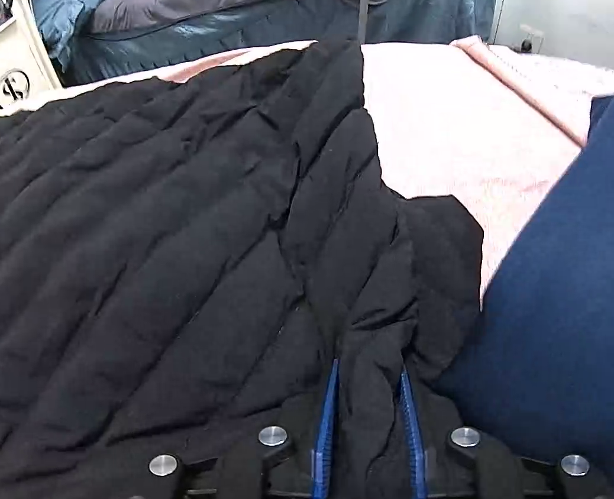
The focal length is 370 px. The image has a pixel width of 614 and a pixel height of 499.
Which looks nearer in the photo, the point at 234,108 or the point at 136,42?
the point at 234,108

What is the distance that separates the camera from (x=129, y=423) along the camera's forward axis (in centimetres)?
10.4

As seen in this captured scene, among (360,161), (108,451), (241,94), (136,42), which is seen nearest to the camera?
(108,451)

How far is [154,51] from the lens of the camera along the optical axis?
3.033 feet

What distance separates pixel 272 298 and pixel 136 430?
6.9 centimetres

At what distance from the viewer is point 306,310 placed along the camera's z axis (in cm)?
13.1

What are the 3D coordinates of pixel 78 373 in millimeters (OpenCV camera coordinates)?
(-85, 41, 108)

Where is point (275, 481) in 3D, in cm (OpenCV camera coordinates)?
(-0.8, 4.6, 6.2)

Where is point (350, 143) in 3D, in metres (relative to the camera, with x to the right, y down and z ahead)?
(0.021, -0.054, 0.180)

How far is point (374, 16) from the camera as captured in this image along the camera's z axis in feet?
1.930

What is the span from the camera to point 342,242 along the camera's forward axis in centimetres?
14.3

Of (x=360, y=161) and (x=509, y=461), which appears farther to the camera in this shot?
(x=360, y=161)

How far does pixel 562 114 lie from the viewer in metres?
0.213

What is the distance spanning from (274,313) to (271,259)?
25 millimetres

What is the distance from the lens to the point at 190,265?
0.139 metres

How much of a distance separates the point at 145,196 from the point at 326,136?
99mm

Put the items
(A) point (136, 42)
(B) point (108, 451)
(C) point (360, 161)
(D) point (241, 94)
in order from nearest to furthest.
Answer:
(B) point (108, 451), (C) point (360, 161), (D) point (241, 94), (A) point (136, 42)

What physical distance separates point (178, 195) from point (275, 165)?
0.051 metres

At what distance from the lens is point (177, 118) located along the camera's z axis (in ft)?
0.714

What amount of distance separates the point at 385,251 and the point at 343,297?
2.4cm

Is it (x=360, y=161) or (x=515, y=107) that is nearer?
(x=360, y=161)

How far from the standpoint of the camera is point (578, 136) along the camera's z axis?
0.194m

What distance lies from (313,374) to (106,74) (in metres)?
1.457
